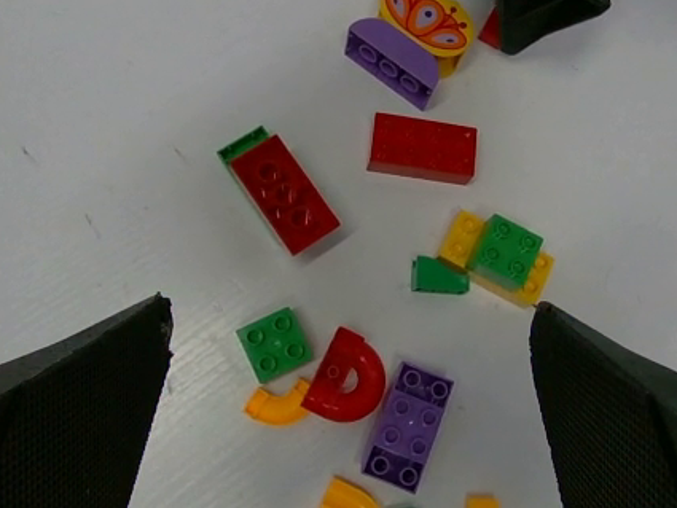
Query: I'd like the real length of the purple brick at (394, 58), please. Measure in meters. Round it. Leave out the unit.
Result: 0.06
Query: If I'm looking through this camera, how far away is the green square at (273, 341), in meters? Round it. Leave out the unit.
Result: 0.34
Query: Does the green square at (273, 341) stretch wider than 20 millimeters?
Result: yep
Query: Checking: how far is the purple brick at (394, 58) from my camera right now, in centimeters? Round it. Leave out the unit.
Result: 37
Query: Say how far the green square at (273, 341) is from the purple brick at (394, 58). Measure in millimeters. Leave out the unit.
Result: 180
